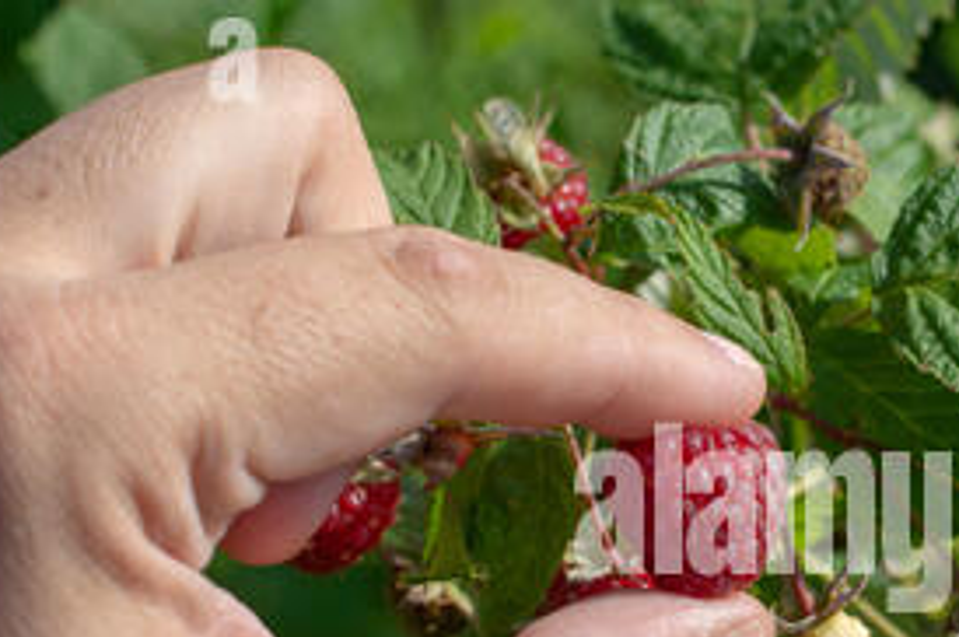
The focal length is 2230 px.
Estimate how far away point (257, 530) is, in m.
0.25
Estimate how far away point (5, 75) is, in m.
0.35
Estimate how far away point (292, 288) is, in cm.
22.8
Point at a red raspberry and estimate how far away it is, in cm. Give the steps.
Location: (715, 505)
Edges: (708, 596), (715, 428)
Span in the image = √((715 - 708)² + (596 - 428)²) = 168 px
Actual span ≈ 1.9 cm
Depth = focal length × actual span / span in the image = 2230 × 1.9 / 168 = 25.2 cm
